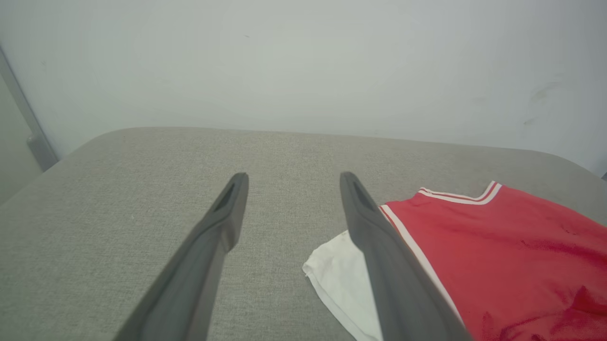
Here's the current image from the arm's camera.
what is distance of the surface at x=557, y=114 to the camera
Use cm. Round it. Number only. 67
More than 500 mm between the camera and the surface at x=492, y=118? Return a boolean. true
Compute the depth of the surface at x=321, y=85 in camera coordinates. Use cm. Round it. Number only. 60
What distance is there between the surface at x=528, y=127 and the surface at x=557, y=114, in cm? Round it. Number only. 10
